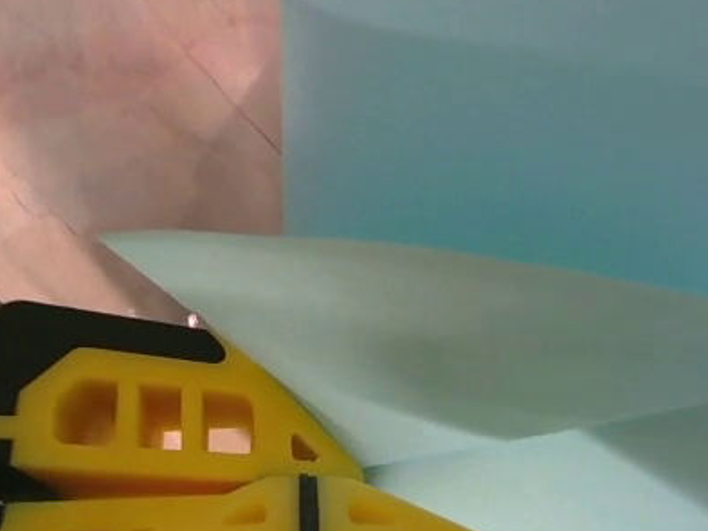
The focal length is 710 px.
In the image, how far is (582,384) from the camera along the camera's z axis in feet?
0.30

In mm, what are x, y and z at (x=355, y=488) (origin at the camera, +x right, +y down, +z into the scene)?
(0, 27, 85)

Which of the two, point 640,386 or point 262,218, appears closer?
point 640,386

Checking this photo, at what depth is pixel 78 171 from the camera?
0.17 meters

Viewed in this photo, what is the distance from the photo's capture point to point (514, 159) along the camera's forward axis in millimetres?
91

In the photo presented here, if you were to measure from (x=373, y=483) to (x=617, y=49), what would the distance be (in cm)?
9.0

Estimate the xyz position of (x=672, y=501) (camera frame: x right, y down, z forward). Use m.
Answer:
(0.041, 0.031, 0.096)

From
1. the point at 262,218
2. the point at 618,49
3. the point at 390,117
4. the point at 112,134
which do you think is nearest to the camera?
the point at 618,49

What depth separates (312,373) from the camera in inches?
4.20

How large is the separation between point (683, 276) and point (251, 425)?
0.225 ft

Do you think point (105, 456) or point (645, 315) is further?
point (105, 456)

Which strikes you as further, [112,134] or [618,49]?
[112,134]

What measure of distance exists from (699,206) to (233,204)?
80 millimetres

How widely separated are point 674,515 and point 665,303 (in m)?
0.03

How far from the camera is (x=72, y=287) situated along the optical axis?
0.632 feet

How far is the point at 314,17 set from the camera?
0.10m

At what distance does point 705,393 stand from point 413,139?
0.05m

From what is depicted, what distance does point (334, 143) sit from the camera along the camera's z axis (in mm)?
110

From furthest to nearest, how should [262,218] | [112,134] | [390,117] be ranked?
[112,134] → [262,218] → [390,117]

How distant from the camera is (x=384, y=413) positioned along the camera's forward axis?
0.354 ft

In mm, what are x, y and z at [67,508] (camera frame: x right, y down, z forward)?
(-41, 35, 99)

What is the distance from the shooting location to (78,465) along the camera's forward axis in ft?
0.33
